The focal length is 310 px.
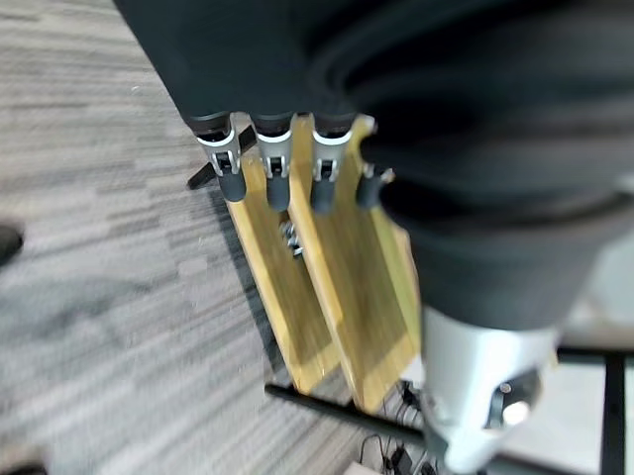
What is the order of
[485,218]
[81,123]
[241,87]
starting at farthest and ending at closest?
1. [81,123]
2. [241,87]
3. [485,218]

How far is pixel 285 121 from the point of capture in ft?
0.395

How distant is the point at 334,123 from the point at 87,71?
0.709 metres

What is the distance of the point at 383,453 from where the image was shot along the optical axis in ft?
3.377

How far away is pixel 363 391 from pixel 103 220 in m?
0.570

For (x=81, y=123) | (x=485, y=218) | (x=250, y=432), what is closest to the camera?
(x=485, y=218)

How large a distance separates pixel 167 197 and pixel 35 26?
1.159 ft

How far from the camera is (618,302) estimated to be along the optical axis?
46.7 centimetres

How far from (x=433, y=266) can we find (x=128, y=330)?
65.6 centimetres

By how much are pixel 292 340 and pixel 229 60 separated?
26.90 inches

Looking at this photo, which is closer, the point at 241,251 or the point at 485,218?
the point at 485,218

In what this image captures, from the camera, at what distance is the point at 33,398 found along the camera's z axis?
470mm

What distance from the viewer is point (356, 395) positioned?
0.569 meters

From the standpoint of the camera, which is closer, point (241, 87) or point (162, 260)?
point (241, 87)

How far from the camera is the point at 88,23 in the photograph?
1.896 feet

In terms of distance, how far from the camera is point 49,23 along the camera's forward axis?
0.534 meters

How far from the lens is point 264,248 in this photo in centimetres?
67.5

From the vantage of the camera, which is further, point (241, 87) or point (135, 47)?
point (135, 47)

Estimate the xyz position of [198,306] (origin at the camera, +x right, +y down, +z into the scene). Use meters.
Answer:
(-0.270, 0.108, 0.665)

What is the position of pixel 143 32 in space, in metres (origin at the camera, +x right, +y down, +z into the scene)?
(-0.036, -0.045, 0.062)

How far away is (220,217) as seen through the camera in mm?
721

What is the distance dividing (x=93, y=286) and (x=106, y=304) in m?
0.038

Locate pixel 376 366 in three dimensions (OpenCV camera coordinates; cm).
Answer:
(10.3, 21.5, 60.1)
